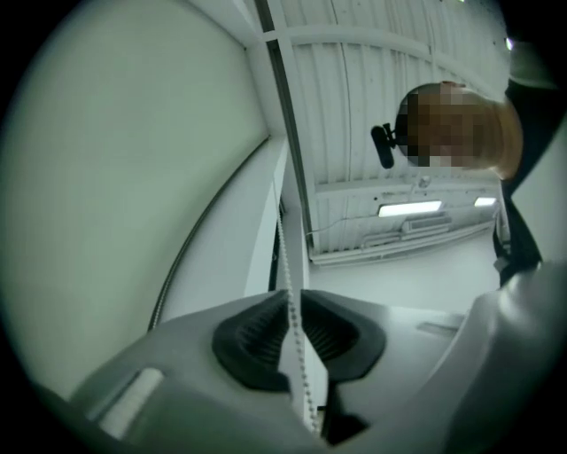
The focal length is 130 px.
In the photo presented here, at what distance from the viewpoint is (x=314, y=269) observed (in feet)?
8.23

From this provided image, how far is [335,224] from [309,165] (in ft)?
3.90

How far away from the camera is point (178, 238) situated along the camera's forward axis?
243 millimetres

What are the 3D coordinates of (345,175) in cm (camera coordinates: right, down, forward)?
(71.8, -60.3, 149.3)

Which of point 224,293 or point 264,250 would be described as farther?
point 264,250

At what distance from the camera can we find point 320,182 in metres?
1.59

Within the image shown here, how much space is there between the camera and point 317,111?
1024mm

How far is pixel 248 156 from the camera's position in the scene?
635 mm

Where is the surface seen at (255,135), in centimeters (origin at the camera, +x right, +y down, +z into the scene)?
(-18.8, -53.7, 70.2)

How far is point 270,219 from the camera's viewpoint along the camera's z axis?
1.109ft

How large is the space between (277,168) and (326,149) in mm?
1083

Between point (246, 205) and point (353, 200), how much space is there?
70.87 inches

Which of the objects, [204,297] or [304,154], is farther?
[304,154]

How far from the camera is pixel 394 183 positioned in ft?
4.52

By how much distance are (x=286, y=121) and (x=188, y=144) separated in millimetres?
1022

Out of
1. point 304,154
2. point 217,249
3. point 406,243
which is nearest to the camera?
point 217,249

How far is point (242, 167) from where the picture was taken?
0.55 m

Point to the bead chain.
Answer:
[282, 249]
